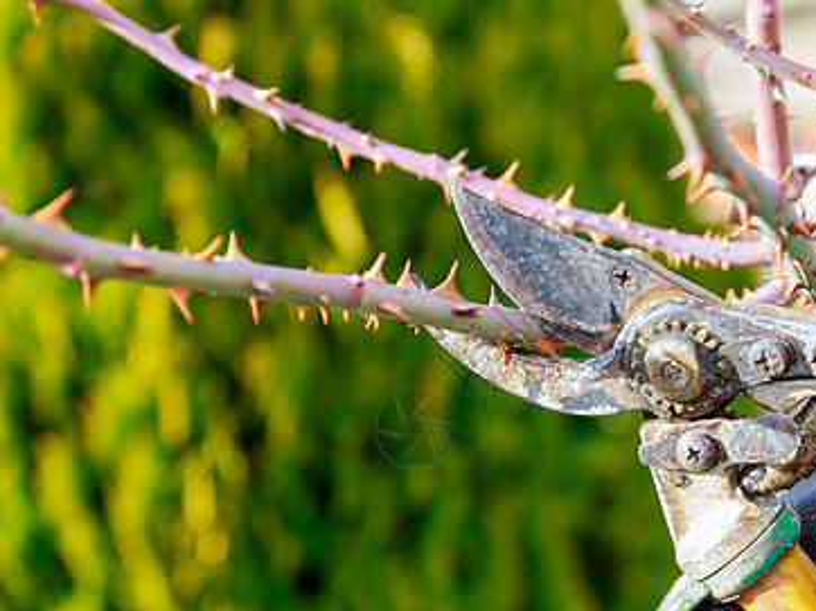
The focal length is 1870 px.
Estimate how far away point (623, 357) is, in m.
0.410
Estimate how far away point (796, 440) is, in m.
0.401
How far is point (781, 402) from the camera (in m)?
0.410
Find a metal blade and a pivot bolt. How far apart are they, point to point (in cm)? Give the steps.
Metal blade: at (564, 273), depth: about 40.8 cm
Pivot bolt: at (675, 368), depth: about 40.4 cm
Difference across the image: about 3.1 cm
Depth difference = 40.8 - 40.4 = 0.4 cm
Total distance = sqrt(difference across the image^2 + depth difference^2) = sqrt(3.1^2 + 0.4^2) = 3.1 cm
